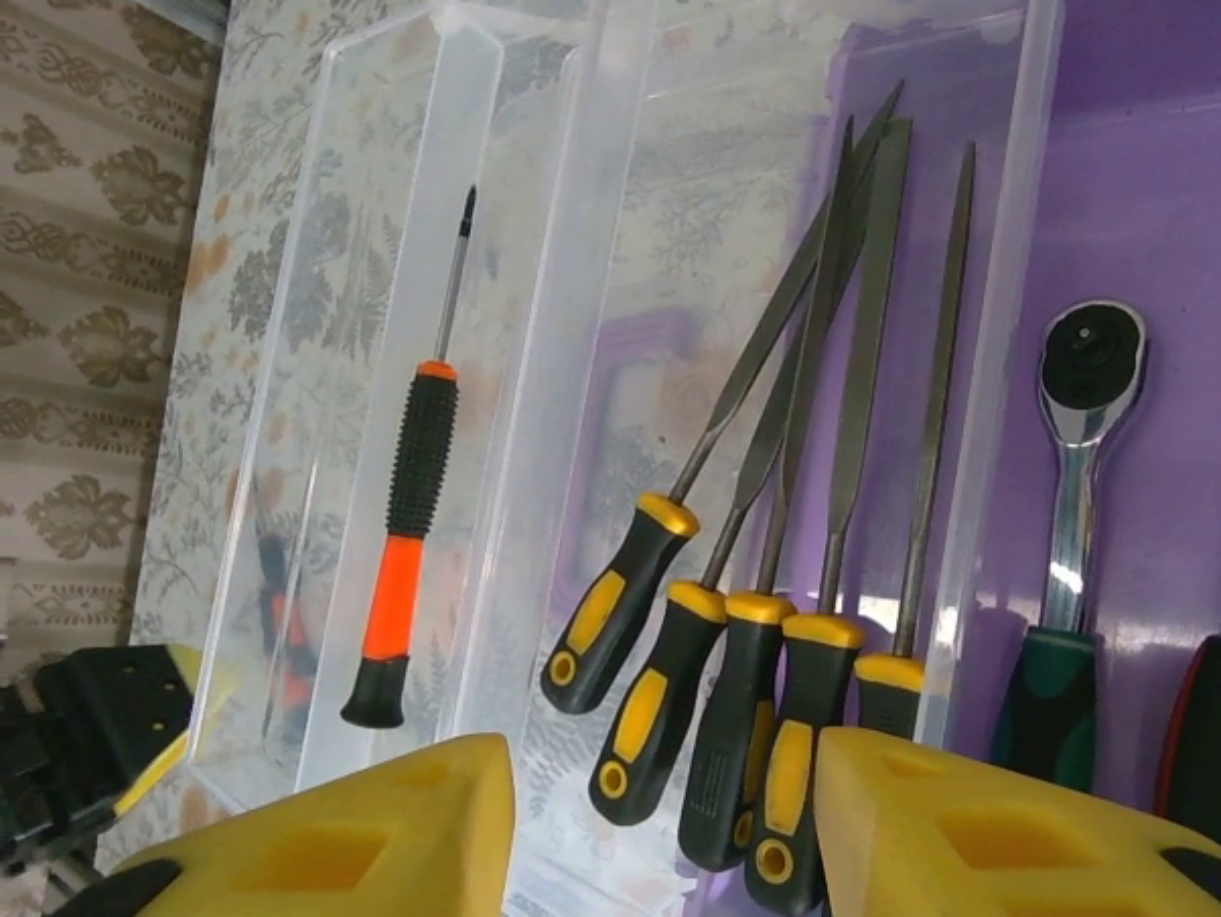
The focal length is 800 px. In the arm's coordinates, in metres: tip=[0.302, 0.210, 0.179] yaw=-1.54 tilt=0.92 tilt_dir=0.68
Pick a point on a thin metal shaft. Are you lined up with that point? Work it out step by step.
Thin metal shaft: pixel (958, 240)
Going straight down, the gripper lands at: (911, 725)
Gap right in the image ≈ 0.018 m
Gap up in the image ≈ 0.099 m
Image right, in the arm's axes = (cos(yaw), sin(yaw)) = (cos(-1.54), sin(-1.54)) = (0.031, -1.000)
Image up, in the arm's axes = (-sin(yaw), cos(yaw)) = (1.000, 0.031)
Move = gap right × image right + gap up × image up = 0.018 × (0.031, -1.000) + 0.099 × (1.000, 0.031) = (0.100, -0.015) m
Target = tip + move = (0.302, 0.210) + (0.100, -0.015) = (0.402, 0.195) m
Length of the move = √(0.100² + (-0.015)²) = 0.101 m
Lined up (within 0.02 m)? 0.101 ≥ 0.02, so no
